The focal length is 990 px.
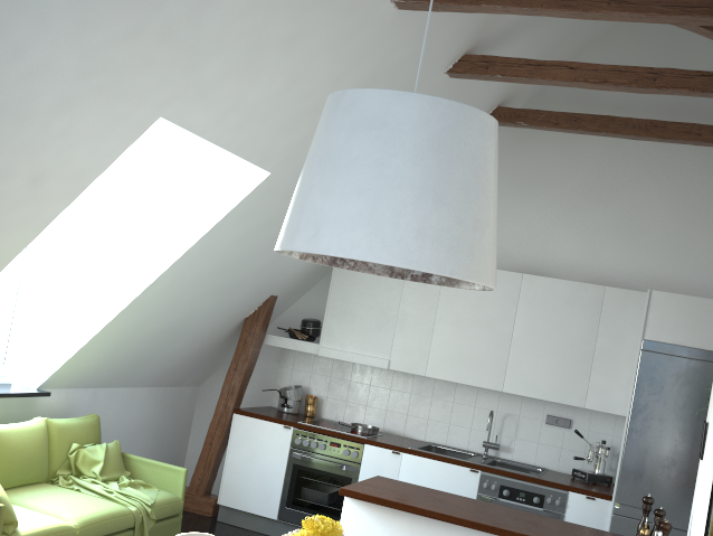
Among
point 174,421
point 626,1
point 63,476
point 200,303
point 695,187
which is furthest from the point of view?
point 174,421

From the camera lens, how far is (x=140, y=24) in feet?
13.4

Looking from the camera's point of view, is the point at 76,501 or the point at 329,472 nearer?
the point at 76,501

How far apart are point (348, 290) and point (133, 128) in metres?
3.58

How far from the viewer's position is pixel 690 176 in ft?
25.6

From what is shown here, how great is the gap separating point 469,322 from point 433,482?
1244 millimetres

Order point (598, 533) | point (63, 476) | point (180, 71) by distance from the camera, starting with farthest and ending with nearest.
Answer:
point (63, 476)
point (598, 533)
point (180, 71)

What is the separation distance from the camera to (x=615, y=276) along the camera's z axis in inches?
310

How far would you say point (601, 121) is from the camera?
24.9 feet

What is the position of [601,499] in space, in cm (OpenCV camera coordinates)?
(169, 160, 701)

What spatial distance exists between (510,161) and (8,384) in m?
4.30

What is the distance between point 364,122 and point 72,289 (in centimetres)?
409

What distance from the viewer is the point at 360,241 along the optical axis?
110 inches

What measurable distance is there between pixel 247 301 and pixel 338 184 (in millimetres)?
5003

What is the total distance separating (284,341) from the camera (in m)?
8.14

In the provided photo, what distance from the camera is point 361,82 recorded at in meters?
5.91

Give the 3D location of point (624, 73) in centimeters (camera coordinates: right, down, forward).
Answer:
(163, -119, 625)

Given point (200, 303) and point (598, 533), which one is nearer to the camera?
point (598, 533)

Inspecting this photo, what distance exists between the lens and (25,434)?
5.82 m

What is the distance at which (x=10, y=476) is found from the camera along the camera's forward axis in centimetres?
562

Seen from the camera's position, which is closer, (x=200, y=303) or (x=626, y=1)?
(x=626, y=1)

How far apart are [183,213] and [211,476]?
8.99ft

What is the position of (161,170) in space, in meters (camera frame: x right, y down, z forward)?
(-1.26, -0.63, 6.35)
